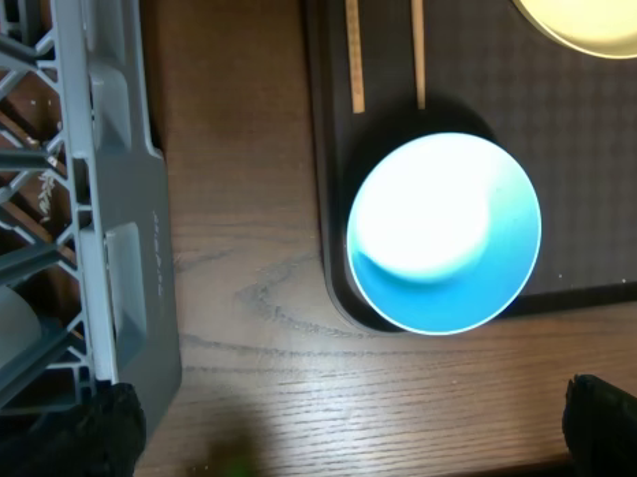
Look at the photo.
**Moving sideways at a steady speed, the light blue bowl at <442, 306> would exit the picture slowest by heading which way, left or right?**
left

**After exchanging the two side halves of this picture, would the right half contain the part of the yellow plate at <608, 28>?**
no

